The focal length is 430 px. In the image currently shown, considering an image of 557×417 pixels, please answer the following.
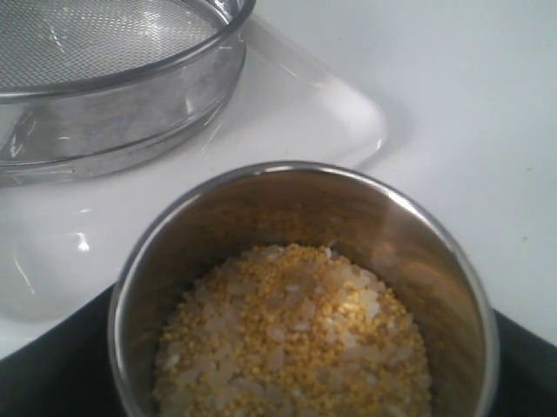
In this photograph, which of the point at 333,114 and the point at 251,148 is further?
the point at 333,114

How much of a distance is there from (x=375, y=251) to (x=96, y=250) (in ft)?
0.374

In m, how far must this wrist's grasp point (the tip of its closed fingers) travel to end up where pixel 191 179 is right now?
0.091

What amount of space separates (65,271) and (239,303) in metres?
0.094

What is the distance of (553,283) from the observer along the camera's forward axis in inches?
6.73

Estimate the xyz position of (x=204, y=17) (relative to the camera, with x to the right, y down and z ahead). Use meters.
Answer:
(-0.046, -0.109, 0.274)

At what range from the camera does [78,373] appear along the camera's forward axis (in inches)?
2.69

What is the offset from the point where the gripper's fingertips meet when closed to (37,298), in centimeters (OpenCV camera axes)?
(-8.5, 0.6, 3.2)

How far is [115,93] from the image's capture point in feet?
0.507

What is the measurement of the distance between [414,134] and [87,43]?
19.1 cm

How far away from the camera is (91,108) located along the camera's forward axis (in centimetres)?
15.5

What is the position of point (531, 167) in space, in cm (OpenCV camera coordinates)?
(12.8, -1.1, 21.8)

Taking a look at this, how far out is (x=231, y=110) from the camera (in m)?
0.228

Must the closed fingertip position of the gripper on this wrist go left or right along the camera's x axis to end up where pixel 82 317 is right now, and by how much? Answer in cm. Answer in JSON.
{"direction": "left", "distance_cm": 3.6}

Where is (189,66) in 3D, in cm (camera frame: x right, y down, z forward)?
(-3.5, -4.9, 17.1)

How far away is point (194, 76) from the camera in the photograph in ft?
0.585

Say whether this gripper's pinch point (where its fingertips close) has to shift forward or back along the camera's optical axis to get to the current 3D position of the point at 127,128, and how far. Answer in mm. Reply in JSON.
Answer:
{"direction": "forward", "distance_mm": 52}

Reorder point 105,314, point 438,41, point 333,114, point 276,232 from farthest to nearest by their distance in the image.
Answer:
point 438,41, point 333,114, point 276,232, point 105,314

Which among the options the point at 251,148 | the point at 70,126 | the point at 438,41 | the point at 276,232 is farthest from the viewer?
the point at 438,41

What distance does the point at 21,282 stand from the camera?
155 millimetres

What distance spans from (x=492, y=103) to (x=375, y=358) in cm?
21.5

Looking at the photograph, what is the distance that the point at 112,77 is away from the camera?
151 millimetres

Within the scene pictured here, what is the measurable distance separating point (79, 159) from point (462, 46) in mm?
256

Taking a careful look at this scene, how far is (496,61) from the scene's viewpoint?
0.287m

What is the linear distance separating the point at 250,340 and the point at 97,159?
4.76 inches

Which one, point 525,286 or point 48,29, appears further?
point 48,29

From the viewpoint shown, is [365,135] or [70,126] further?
[365,135]
